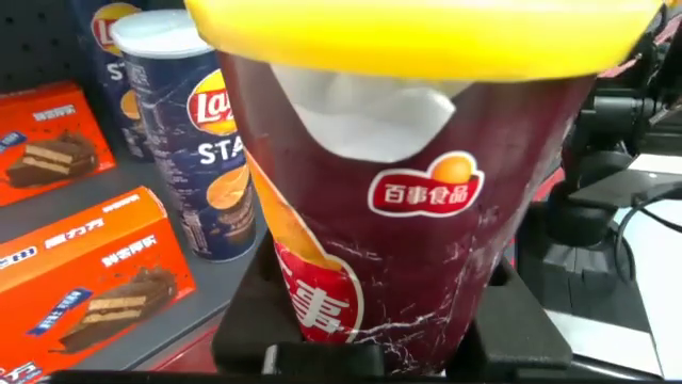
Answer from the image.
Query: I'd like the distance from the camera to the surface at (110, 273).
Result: It's about 24.7 cm away.
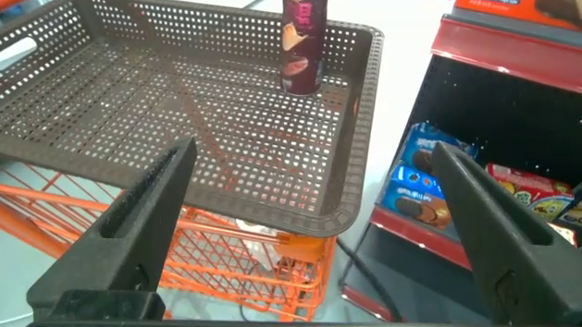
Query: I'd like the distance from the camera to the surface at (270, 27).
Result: It's about 46.8 cm away.
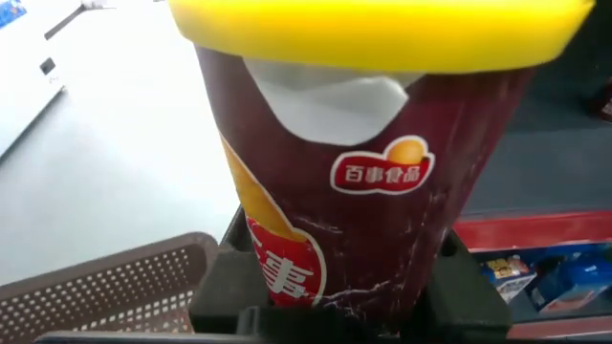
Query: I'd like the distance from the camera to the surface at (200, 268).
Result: It's about 40.2 cm away.
